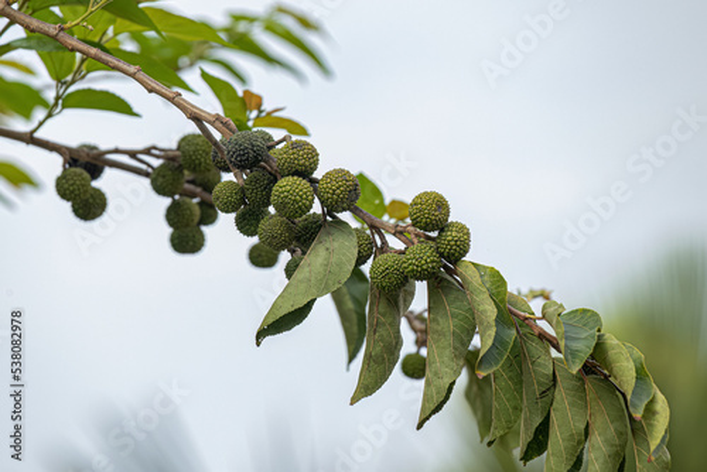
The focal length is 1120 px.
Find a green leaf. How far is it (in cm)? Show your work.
Pixel: (444, 341)
Edges: (419, 428), (453, 281)
Span in pixels = √((453 - 419)² + (428 - 281)²) = 151 px
True span ≈ 7.4 cm
Depth = focal length × true span / span in pixels = 1120 × 7.4 / 151 = 54.9 cm
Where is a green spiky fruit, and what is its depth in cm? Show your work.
Pixel: (340, 190)
Edges: (338, 168), (340, 212)
Span in pixels = √((340 - 338)² + (212 - 168)²) = 44 px
True span ≈ 2.2 cm
Depth = focal length × true span / span in pixels = 1120 × 2.2 / 44 = 56.0 cm
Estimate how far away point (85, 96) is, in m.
0.742
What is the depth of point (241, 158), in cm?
56.5
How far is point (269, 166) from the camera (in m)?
0.582
